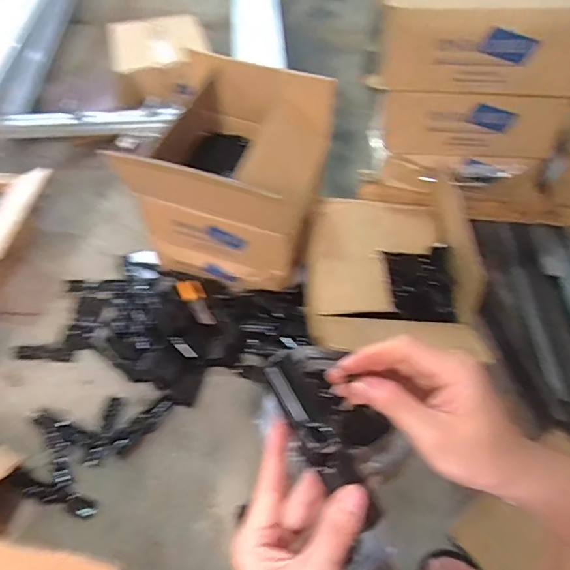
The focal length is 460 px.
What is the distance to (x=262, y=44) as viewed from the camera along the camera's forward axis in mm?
1292

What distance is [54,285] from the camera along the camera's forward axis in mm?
1046

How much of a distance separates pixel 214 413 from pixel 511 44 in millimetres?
785

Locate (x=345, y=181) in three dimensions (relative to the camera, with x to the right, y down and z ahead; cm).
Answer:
(17.9, -30.4, 134.7)

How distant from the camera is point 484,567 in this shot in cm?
70.7

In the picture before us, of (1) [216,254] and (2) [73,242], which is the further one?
(2) [73,242]

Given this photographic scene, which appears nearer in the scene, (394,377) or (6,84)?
(394,377)

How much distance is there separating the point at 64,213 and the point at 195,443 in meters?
0.689

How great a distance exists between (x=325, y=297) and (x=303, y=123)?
34.0cm

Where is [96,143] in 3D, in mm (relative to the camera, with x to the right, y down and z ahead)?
(-547, -409, 1329)

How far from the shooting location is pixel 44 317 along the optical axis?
100.0cm

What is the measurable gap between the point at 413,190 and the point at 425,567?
2.308 ft

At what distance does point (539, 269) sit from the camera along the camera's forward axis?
3.282ft

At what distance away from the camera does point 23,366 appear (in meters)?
0.934

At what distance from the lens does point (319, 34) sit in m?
1.708

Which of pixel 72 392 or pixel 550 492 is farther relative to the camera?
pixel 72 392

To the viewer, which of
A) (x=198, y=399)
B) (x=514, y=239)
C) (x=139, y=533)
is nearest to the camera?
(x=139, y=533)

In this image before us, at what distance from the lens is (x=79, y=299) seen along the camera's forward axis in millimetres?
1028

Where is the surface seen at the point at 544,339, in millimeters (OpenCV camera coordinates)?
(527, 110, 930)

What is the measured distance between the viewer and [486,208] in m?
1.007

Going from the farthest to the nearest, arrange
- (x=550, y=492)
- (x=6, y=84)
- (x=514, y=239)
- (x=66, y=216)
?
(x=6, y=84)
(x=66, y=216)
(x=514, y=239)
(x=550, y=492)

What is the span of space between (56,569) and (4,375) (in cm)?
47.1

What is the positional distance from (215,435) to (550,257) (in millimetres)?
805
